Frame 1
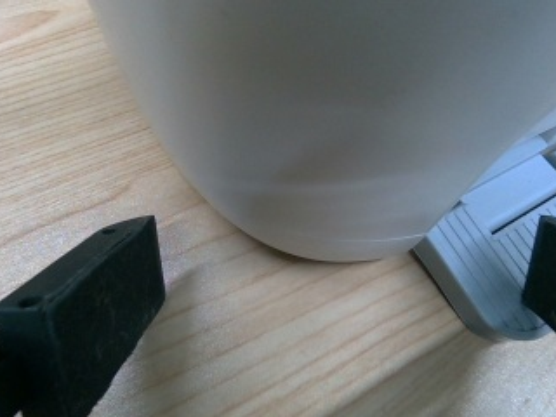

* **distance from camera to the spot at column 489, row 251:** 99 millimeters
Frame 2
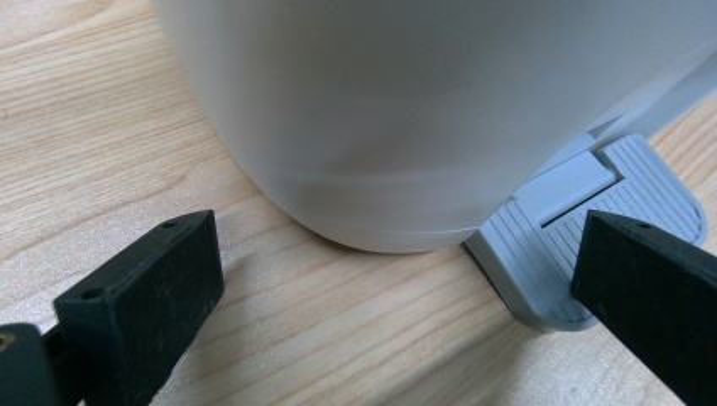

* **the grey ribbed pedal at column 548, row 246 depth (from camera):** 102 millimeters
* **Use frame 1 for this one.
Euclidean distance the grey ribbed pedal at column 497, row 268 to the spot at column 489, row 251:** 5 millimeters
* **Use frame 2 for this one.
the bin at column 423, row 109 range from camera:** 54 millimeters
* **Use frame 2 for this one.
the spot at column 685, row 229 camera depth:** 108 millimeters
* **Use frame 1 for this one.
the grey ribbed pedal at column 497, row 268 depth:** 97 millimeters
